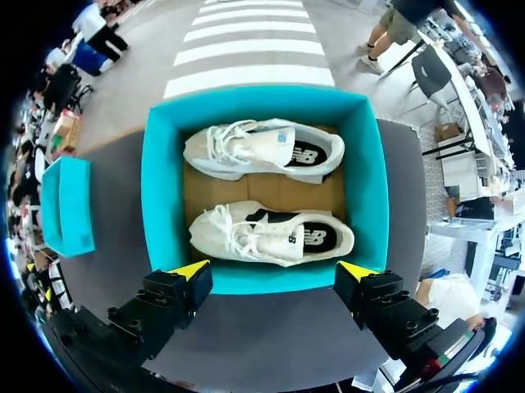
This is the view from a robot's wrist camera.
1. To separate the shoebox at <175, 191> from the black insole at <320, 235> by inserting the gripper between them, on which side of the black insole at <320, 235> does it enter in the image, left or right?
left
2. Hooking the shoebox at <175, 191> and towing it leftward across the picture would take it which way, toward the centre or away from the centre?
away from the centre
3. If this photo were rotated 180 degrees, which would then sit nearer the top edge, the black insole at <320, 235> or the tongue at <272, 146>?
the black insole
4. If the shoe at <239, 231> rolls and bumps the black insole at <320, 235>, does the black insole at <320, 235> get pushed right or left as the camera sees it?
right
